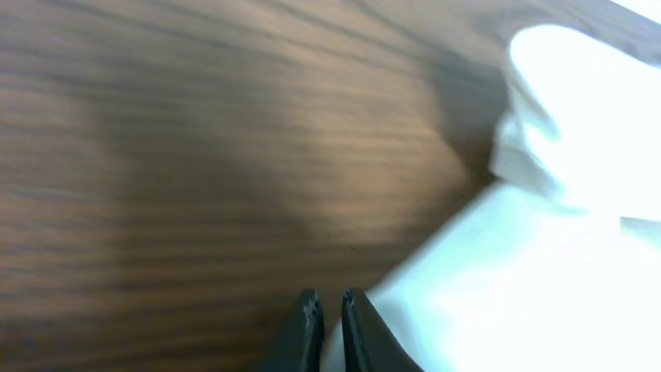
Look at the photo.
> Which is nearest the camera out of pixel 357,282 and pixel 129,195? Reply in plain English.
Of pixel 357,282 and pixel 129,195, nearest the camera position is pixel 129,195.
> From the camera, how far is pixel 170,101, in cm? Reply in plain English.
From where the picture was taken, pixel 170,101 is about 10.7 centimeters away.
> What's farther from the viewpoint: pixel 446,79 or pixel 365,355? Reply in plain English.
Ranking pixel 446,79 and pixel 365,355 by depth, the farther comes out as pixel 446,79.
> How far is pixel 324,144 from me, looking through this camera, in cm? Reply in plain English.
In this image, the depth of pixel 324,144 is roughly 12.8 centimeters.
